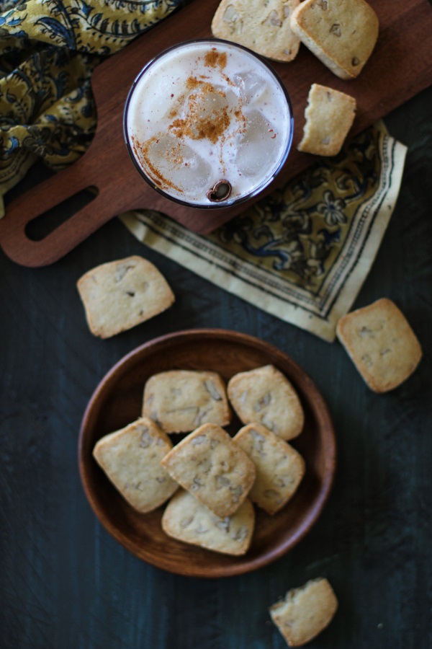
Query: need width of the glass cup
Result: 9.9 cm
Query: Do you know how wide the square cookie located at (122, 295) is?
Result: 5.5 cm
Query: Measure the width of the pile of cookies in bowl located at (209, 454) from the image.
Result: 12.7 cm
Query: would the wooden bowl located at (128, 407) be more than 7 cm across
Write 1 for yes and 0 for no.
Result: 1
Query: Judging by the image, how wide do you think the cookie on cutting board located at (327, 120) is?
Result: 2.9 cm
